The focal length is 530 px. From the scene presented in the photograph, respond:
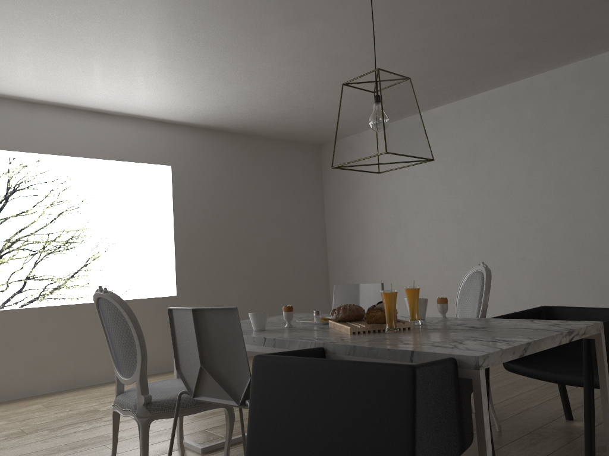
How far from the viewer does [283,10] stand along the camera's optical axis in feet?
10.2

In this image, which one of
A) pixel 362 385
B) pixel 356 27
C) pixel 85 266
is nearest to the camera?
pixel 362 385

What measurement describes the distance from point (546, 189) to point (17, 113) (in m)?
4.38

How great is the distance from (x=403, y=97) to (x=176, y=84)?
252cm

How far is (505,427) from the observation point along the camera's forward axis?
265 centimetres

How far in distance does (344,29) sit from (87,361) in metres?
3.35

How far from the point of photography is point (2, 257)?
14.6 feet

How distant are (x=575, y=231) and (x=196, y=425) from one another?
3.22m

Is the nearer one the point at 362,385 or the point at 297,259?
the point at 362,385

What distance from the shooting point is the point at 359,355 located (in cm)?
175

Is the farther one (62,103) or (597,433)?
(62,103)

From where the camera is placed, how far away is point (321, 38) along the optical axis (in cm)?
350

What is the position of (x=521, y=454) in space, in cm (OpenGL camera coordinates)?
(93, -97, -226)

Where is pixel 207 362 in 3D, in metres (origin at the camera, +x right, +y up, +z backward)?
(-0.33, -0.46, -1.79)

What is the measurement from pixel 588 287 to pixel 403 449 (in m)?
3.48

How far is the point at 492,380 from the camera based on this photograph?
3.68 metres

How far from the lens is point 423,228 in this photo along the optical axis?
5307 mm

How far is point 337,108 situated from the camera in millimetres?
5026

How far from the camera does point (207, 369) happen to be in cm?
179

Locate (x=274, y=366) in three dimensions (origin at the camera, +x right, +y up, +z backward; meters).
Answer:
(-0.09, -0.41, -1.58)

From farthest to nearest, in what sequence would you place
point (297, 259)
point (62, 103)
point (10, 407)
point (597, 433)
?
point (297, 259) → point (62, 103) → point (10, 407) → point (597, 433)

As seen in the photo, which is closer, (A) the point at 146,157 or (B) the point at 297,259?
(A) the point at 146,157

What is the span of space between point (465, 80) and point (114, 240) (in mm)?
3543
